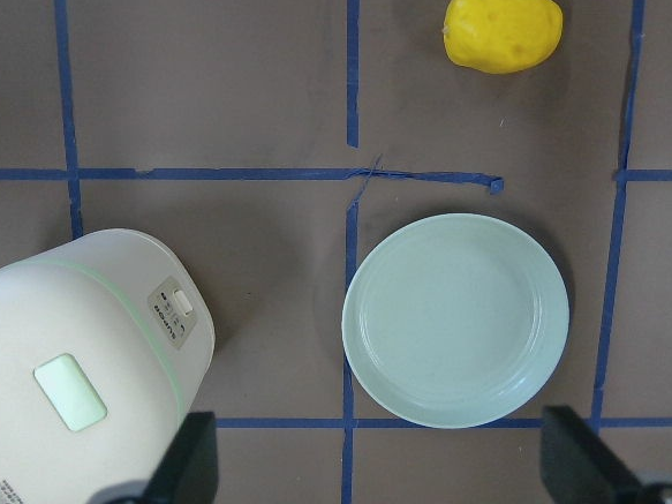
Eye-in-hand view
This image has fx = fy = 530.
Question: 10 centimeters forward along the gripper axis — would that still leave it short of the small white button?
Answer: Yes.

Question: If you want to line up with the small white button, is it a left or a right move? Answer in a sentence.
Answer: That's left.

